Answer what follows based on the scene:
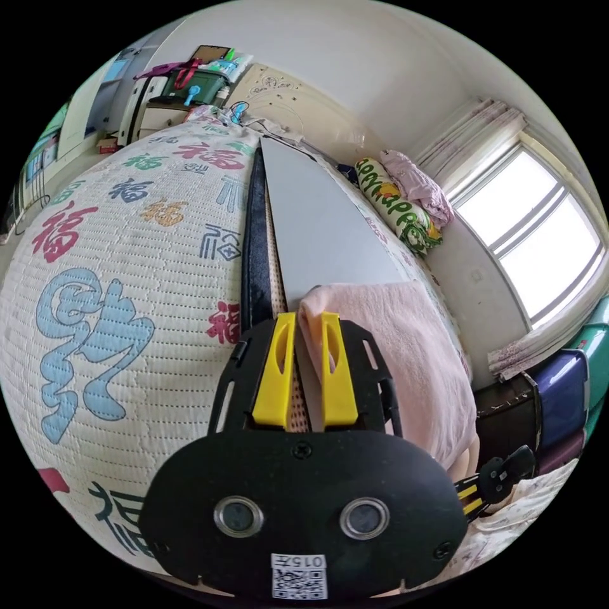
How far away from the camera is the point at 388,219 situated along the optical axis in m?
1.635

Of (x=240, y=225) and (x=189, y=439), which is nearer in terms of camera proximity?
(x=189, y=439)

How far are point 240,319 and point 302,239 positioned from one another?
0.268 metres

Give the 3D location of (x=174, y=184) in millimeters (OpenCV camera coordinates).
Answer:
(-337, -319, 307)

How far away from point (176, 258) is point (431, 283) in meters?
2.053

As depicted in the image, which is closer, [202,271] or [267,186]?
[202,271]

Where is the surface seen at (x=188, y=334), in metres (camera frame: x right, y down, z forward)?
(-0.160, 0.032, 0.209)

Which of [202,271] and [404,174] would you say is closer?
[202,271]

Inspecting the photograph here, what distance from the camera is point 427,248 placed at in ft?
6.154

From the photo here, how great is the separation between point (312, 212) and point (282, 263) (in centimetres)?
32.2

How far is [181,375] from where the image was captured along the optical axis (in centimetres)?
18.2

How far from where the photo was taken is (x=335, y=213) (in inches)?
26.38

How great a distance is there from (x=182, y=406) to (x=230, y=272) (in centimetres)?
22.1

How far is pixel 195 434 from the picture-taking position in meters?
0.154

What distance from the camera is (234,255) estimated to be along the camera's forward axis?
0.310 m

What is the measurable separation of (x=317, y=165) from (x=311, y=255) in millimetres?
1540

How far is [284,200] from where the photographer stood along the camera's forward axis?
498 millimetres

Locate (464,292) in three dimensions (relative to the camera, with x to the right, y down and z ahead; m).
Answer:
(1.853, -0.211, 1.604)

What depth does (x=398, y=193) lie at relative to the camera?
1.567 m

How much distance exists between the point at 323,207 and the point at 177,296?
2.048 ft

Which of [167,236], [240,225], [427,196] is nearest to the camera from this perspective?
[167,236]

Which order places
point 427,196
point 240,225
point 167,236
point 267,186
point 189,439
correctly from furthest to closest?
point 427,196
point 267,186
point 240,225
point 167,236
point 189,439

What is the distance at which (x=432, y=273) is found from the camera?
1942mm
